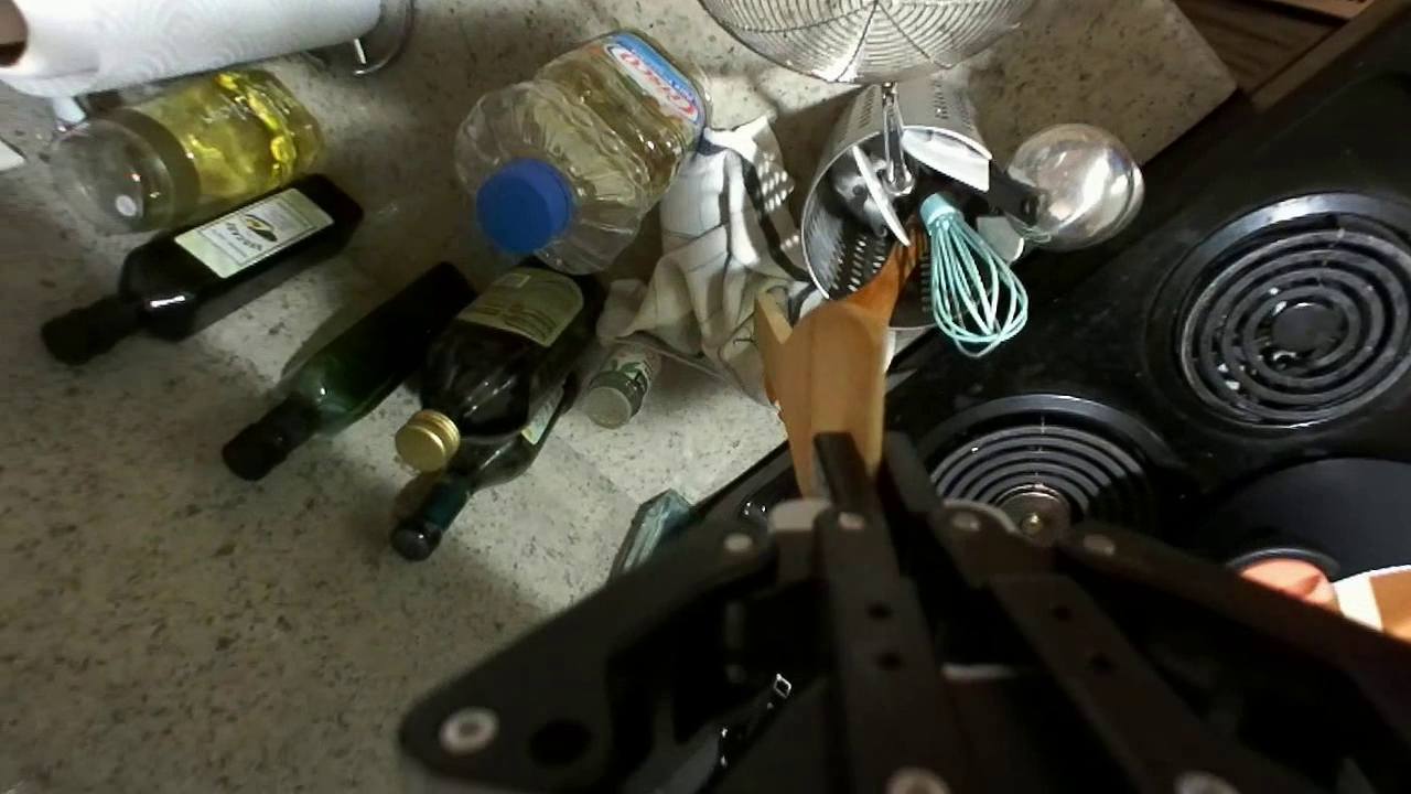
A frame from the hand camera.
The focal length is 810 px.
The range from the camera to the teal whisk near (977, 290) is 44.9 cm.
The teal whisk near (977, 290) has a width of 4.3 cm.
